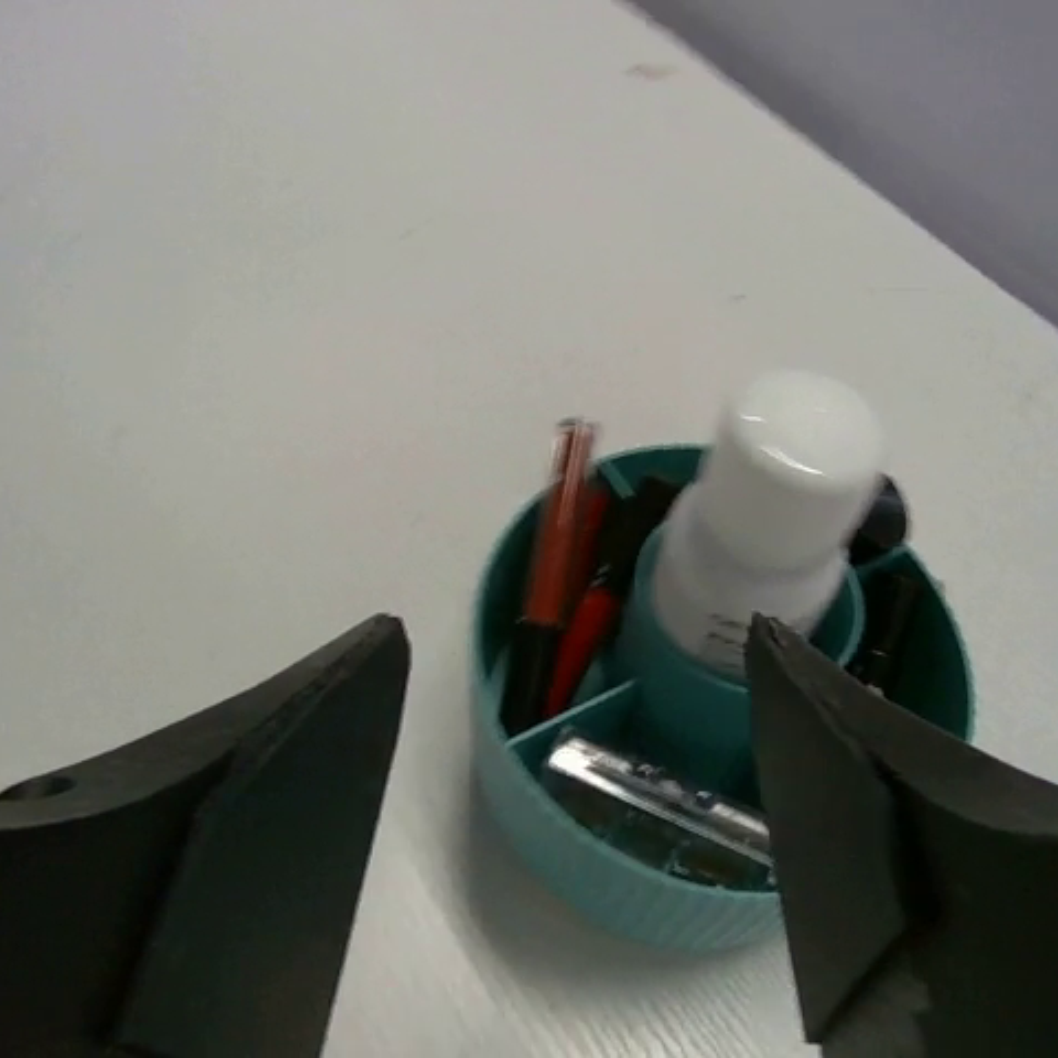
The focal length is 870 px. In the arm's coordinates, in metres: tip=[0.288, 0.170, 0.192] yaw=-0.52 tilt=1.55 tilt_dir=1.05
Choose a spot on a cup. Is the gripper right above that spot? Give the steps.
Cup: at (633, 882)
Where the gripper would land: (492, 911)
Offset right in the picture ≈ 0.032 m
Offset up in the picture ≈ -0.011 m (as if seen from straight overhead; perspective puts the point's pixel above the landing spot)
Picture right, in the arm's axes = (cos(yaw), sin(yaw)) = (cos(-0.52), sin(-0.52)) = (0.868, -0.497)
Picture up, in the arm's axes = (-sin(yaw), cos(yaw)) = (0.497, 0.868)
Move = offset right × picture right + offset up × picture up = 0.032 × (0.868, -0.497) + (-0.011) × (0.497, 0.868) = (0.022, -0.025) m
Goal = tip + move = (0.288, 0.170) + (0.022, -0.025) = (0.310, 0.145) m
Length of the move = √(0.022² + (-0.025)²) = 0.033 m
Lined up (within 0.02 m)? 0.033 ≥ 0.02, so no
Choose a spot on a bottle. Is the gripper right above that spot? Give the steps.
Bottle: at (787, 497)
Where the gripper would land: (492, 911)
Offset right in the picture ≈ 0.043 m
Offset up in the picture ≈ 0.040 m
Picture right, in the arm's axes = (cos(yaw), sin(yaw)) = (cos(-0.52), sin(-0.52)) = (0.868, -0.497)
Picture up, in the arm's axes = (-sin(yaw), cos(yaw)) = (0.497, 0.868)
Move = offset right × picture right + offset up × picture up = 0.043 × (0.868, -0.497) + 0.040 × (0.497, 0.868) = (0.057, 0.013) m
Goal = tip + move = (0.288, 0.170) + (0.057, 0.013) = (0.345, 0.183) m
Length of the move = √(0.057² + 0.013²) = 0.058 m
Lined up (within 0.02 m)? 0.058 ≥ 0.02, so no
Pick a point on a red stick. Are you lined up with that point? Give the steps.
Red stick: at (563, 530)
Where the gripper would land: (492, 911)
Offset right in the picture ≈ 0.006 m
Offset up in the picture ≈ 0.090 m
Picture right, in the arm's axes = (cos(yaw), sin(yaw)) = (cos(-0.52), sin(-0.52)) = (0.868, -0.497)
Picture up, in the arm's axes = (-sin(yaw), cos(yaw)) = (0.497, 0.868)
Move = offset right × picture right + offset up × picture up = 0.006 × (0.868, -0.497) + 0.090 × (0.497, 0.868) = (0.050, 0.075) m
Goal = tip + move = (0.288, 0.170) + (0.050, 0.075) = (0.338, 0.245) m
Length of the move = √(0.050² + 0.075²) = 0.090 m
Lined up (within 0.02 m)? 0.090 ≥ 0.02, so no
